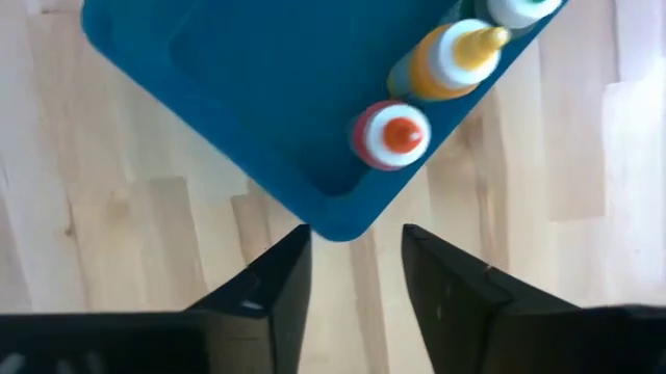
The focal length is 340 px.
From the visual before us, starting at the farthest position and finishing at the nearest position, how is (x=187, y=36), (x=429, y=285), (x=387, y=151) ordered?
(x=187, y=36), (x=387, y=151), (x=429, y=285)

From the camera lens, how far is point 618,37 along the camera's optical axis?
236 mm

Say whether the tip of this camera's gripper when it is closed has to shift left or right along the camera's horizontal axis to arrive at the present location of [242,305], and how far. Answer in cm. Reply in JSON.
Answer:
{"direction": "left", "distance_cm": 2.6}

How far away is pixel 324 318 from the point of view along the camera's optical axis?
26.0 cm

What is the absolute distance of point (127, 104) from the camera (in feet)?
0.78

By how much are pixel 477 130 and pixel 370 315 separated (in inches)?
6.25

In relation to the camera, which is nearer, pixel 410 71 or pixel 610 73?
pixel 410 71

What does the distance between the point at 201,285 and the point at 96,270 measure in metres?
0.08

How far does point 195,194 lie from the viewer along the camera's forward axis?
0.25 m

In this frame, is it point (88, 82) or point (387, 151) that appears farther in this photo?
point (88, 82)

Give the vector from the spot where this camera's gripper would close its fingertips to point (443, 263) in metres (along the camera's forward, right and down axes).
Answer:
(-0.031, 0.015, -0.001)

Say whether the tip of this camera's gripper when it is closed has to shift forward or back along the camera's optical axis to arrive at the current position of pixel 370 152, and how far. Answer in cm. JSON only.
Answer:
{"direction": "forward", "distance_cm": 4.1}

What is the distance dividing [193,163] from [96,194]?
0.247 ft

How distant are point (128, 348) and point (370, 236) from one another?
8.88 inches

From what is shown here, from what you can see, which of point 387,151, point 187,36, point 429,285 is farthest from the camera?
point 187,36

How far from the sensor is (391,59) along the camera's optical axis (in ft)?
0.77

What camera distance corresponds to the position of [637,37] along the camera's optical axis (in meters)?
0.24

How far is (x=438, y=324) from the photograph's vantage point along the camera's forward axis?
8.1 centimetres

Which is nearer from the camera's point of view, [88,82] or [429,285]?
[429,285]

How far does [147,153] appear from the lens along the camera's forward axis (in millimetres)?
242

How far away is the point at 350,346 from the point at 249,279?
0.734ft

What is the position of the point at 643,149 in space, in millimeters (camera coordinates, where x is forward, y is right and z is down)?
(246, 229, -27)

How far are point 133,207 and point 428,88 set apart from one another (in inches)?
8.58

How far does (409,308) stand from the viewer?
26.0 centimetres

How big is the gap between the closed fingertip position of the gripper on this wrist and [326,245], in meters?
0.15

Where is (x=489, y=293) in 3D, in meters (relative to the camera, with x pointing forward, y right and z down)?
(0.065, 0.030, 0.021)

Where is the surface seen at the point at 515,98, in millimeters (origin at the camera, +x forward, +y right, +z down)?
(241, 132, -63)
